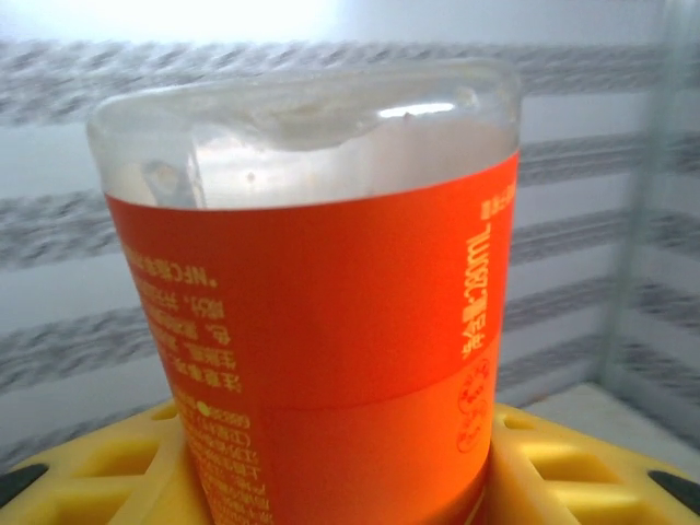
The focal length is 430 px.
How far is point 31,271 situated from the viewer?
432mm

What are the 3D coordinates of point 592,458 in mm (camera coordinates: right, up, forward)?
(41, -32, 70)

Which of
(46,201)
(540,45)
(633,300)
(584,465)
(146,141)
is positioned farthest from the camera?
(633,300)

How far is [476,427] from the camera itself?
6.5cm

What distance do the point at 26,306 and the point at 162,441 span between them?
47.3 cm

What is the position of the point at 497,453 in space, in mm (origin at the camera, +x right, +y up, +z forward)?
(27, -33, 75)

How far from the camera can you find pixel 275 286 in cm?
4.8

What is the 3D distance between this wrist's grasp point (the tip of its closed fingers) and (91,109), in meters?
0.44

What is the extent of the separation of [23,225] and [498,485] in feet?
1.60

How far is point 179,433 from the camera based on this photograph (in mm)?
75

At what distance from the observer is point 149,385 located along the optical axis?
52.7 centimetres

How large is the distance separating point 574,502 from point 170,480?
0.06 meters

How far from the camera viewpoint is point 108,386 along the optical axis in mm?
505

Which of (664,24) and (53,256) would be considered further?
(664,24)

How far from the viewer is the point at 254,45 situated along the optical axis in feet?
1.48

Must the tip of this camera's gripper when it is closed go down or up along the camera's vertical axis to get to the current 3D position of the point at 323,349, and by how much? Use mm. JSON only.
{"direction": "up", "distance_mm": 25}

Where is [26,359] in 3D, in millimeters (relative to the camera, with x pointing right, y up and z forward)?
(-340, -100, 457)

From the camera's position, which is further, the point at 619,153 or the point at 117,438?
the point at 619,153

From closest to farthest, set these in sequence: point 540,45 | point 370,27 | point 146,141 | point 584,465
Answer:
1. point 146,141
2. point 584,465
3. point 370,27
4. point 540,45

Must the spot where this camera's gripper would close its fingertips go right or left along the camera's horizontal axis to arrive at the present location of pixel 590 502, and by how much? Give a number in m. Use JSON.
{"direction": "right", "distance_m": 0.032}

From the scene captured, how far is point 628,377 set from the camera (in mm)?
881

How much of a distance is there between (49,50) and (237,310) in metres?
0.46

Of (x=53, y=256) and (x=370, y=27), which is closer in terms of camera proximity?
(x=53, y=256)

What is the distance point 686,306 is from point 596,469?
89.0 centimetres

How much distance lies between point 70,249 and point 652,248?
922 millimetres

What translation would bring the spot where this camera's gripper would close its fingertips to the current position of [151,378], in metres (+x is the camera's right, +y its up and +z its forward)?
(-0.235, -0.104, 0.431)

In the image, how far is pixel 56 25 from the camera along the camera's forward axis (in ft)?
1.24
